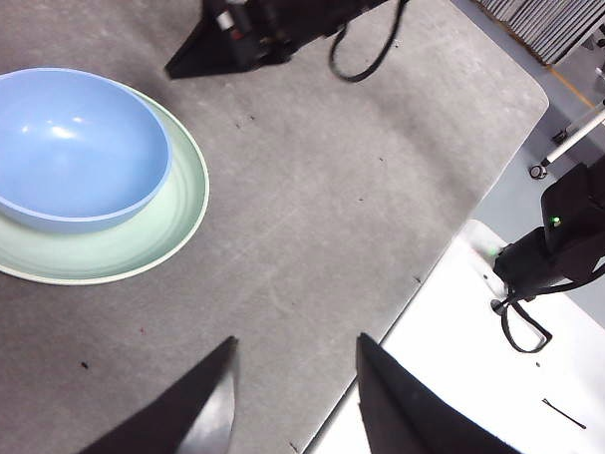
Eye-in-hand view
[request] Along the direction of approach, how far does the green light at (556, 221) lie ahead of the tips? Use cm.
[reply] About 31 cm.
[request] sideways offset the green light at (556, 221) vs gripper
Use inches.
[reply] Right by 10 in.
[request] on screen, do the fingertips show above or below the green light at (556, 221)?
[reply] Below.
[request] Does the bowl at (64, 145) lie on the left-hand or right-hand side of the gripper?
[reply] Left.
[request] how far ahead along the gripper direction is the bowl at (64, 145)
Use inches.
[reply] About 11 in.
